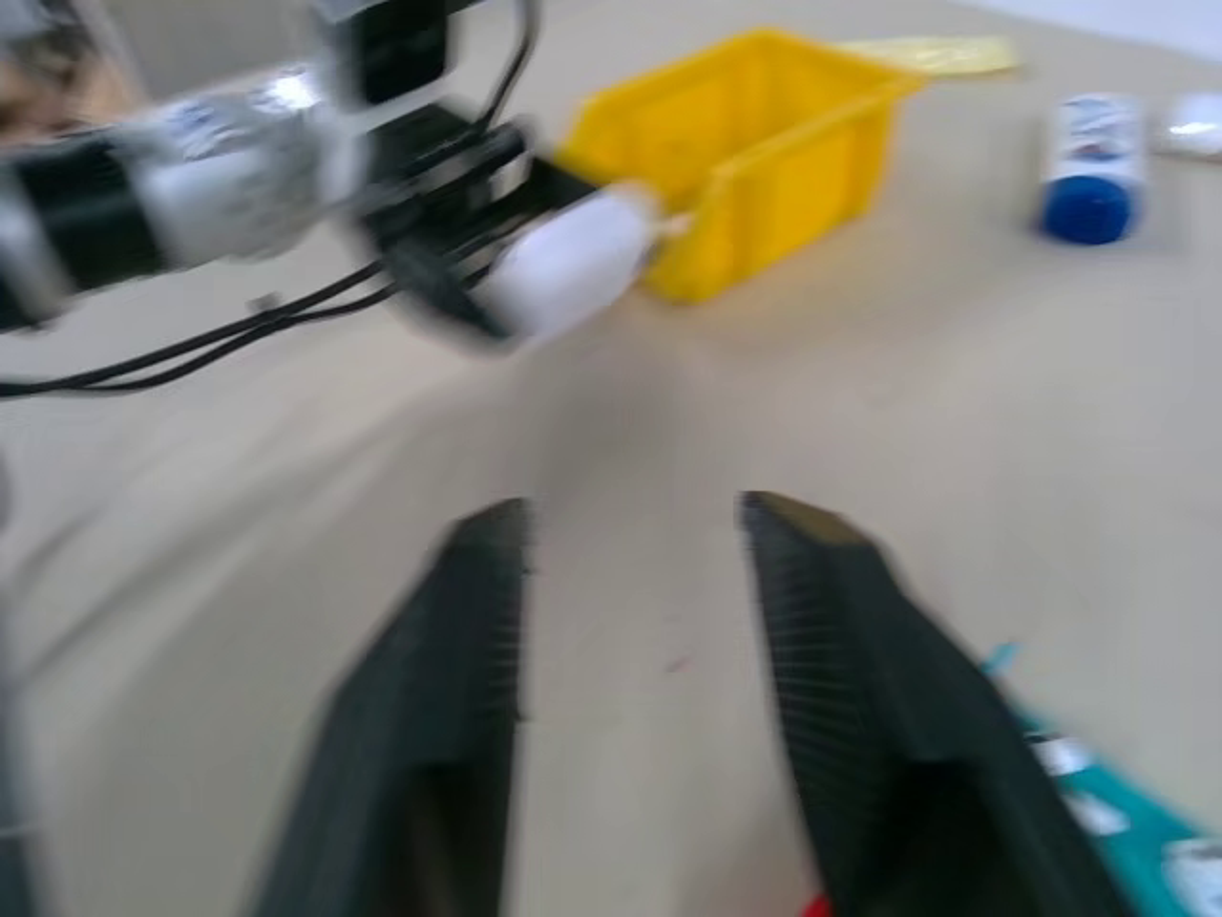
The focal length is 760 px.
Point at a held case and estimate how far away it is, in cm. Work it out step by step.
Pixel: (571, 260)
Opposite edges: (502, 317), (655, 202)
Size in pixels = sqrt((655 - 502)^2 + (317 - 202)^2) = 191 px
Physical size: about 6.1 cm
Depth = focal length * physical size / size in pixels = 760 * 6.1 / 191 = 24.3 cm
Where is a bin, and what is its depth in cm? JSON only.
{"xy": [764, 113], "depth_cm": 47.6}
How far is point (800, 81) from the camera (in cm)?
44.7
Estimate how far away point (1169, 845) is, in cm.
21.1
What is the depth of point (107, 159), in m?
0.258
